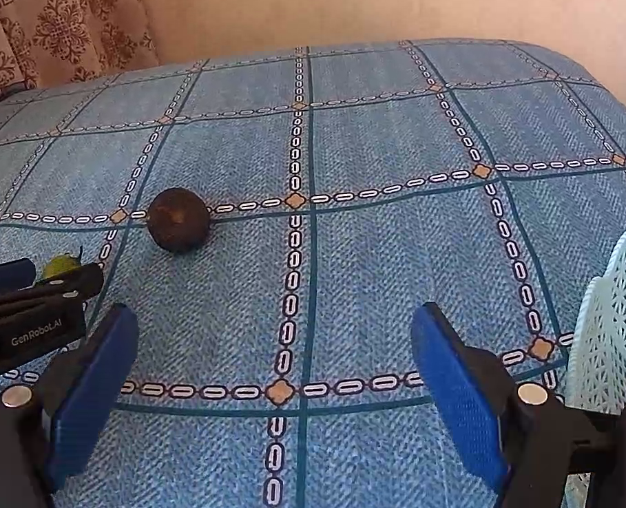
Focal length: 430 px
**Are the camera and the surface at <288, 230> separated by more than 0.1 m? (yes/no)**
yes

